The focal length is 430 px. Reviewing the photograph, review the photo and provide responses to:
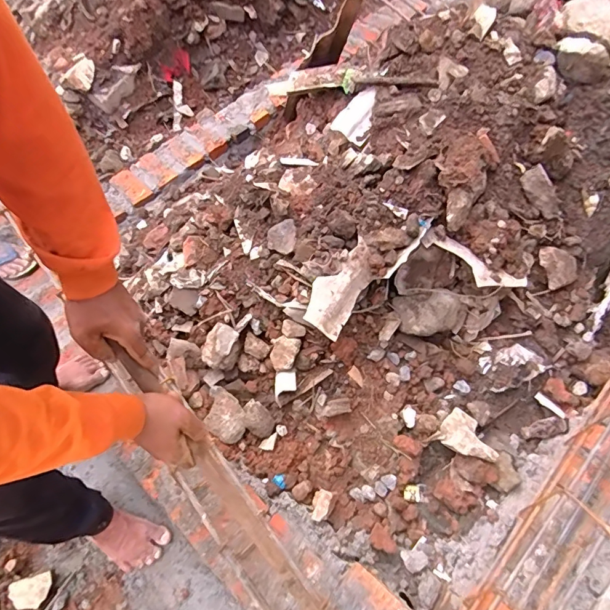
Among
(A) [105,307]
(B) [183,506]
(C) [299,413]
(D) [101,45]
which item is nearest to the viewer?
(A) [105,307]

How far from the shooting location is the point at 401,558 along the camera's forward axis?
901mm

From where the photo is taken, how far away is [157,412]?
1.693 ft

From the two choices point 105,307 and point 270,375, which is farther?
point 270,375

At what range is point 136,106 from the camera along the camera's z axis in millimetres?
1581

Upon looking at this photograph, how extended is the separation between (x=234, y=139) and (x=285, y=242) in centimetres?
76.3

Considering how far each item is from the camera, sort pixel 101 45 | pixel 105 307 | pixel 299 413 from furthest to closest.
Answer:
pixel 101 45 → pixel 299 413 → pixel 105 307

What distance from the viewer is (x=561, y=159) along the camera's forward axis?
1.01 m

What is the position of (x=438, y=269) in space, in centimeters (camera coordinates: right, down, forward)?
(32.1, -8.5, 103.3)

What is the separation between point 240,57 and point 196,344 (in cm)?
130.5

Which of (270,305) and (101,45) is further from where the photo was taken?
(101,45)

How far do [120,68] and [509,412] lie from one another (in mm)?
1646

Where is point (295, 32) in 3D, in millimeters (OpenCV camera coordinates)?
(-42, -1161, 1835)

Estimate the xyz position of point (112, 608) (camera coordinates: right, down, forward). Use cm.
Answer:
(-40.2, 63.4, 89.6)

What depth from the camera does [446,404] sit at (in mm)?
1017

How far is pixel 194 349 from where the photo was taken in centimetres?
106.4

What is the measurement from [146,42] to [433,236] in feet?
4.16

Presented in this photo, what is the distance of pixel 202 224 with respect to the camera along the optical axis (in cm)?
106.7

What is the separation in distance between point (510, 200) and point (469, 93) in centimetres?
26.2

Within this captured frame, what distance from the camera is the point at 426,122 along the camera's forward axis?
100.9 centimetres

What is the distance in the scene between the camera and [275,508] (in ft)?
3.04

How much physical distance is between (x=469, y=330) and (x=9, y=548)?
1.14 metres

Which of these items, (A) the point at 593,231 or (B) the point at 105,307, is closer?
(B) the point at 105,307
